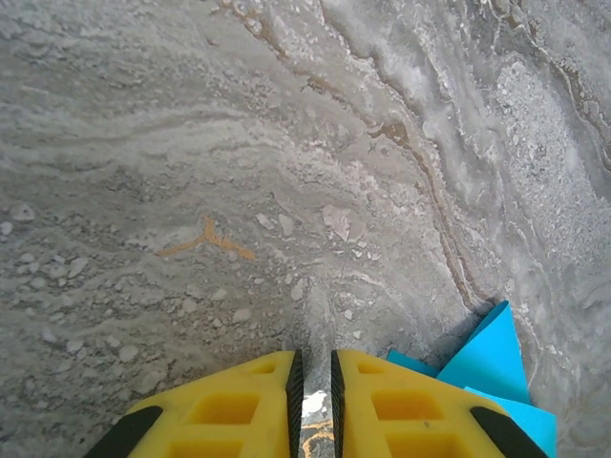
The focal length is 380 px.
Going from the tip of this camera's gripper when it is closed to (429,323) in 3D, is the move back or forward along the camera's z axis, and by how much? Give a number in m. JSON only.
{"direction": "forward", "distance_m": 0.030}

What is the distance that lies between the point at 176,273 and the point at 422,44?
100 millimetres

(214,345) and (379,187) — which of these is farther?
(379,187)

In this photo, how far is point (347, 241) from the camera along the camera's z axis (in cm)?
10.3

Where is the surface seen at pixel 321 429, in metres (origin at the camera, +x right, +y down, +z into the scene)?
(0.003, 0.054, 0.101)

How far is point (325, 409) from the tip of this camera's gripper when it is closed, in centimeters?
1.6

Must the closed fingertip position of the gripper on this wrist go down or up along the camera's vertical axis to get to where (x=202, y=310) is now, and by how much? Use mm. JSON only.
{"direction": "up", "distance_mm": 17}

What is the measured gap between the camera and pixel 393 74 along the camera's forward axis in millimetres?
110

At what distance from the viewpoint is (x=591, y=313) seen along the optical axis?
190mm

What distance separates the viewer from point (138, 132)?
0.07 metres

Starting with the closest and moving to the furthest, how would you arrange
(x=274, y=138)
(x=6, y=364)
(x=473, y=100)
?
(x=6, y=364), (x=274, y=138), (x=473, y=100)

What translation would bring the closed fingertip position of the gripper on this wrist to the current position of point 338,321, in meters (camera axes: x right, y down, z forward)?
(0.006, -0.010, 0.010)

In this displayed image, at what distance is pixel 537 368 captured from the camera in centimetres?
16.2

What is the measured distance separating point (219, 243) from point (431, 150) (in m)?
0.08

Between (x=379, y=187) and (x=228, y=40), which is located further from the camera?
(x=379, y=187)

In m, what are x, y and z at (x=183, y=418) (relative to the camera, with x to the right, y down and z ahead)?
(-0.021, 0.031, 0.060)

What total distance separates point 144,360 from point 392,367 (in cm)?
5.1

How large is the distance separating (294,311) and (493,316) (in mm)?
84

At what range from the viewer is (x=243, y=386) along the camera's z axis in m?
0.07

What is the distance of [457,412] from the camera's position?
61 mm

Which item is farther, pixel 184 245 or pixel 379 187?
pixel 379 187

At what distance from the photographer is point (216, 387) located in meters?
0.07

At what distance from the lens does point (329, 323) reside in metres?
0.10

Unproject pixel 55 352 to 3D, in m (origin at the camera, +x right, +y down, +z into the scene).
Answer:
(-0.047, 0.023, 0.068)

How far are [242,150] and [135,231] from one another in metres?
0.03

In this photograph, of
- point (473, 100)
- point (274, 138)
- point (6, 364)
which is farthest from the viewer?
point (473, 100)

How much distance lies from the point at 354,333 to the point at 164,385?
0.168ft
